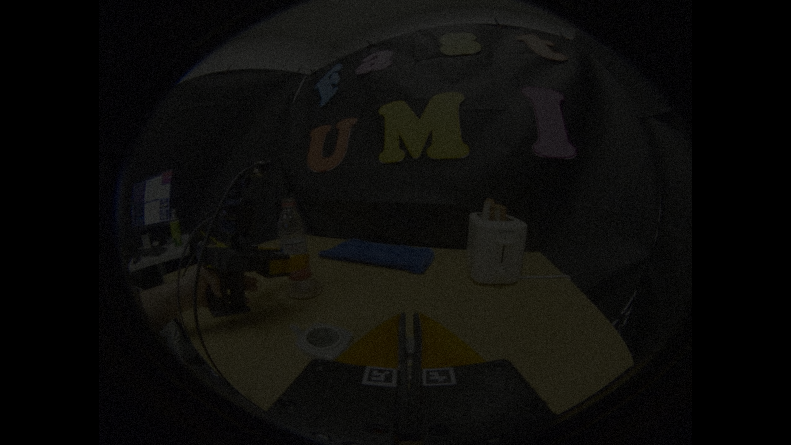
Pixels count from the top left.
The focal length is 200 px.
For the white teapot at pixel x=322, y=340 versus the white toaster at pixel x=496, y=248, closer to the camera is the white teapot.
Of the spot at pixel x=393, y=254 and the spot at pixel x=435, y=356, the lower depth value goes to the spot at pixel x=435, y=356.
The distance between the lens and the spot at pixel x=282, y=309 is thirty-two centimetres.
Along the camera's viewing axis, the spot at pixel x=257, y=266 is twenty-four centimetres out.
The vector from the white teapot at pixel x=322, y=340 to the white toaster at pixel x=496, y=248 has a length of thirty-eight centimetres.
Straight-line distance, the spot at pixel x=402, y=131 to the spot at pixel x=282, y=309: seventy-seven centimetres.
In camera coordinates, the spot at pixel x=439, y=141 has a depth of sixty-three centimetres.
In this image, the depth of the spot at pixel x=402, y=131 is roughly seventy-one centimetres.
